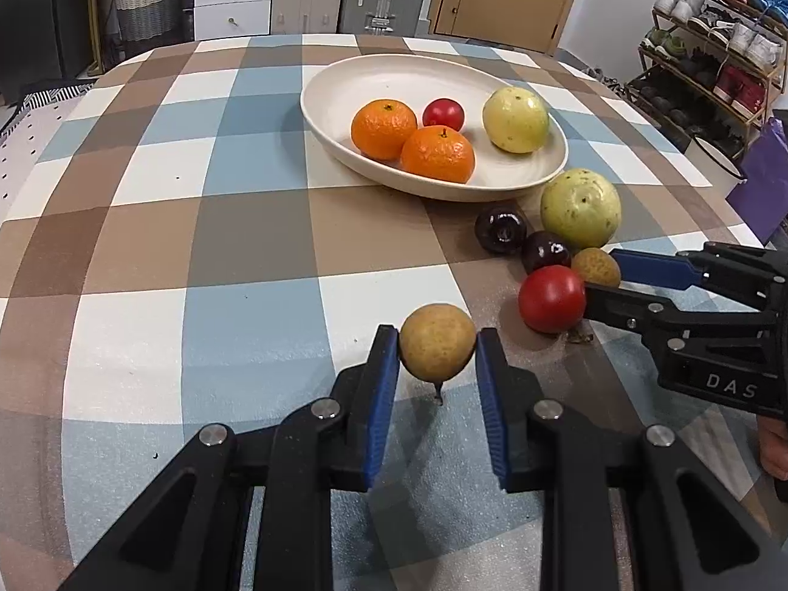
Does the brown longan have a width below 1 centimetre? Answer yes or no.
No.
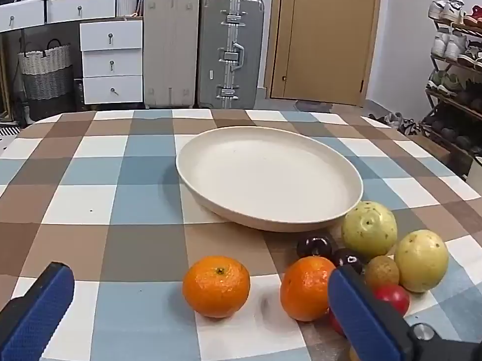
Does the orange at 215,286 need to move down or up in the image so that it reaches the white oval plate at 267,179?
Up.
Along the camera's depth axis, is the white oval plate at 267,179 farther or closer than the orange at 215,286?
Farther.
